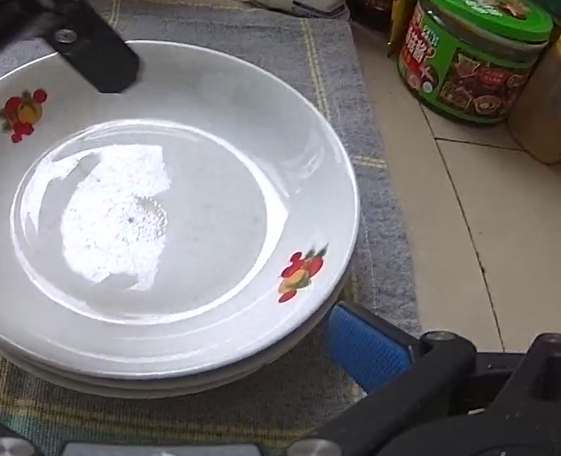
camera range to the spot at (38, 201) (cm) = 22
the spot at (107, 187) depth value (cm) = 23
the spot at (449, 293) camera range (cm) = 26
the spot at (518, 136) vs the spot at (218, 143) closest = spot at (218, 143)
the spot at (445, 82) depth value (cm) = 34
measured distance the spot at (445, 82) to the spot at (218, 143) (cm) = 17
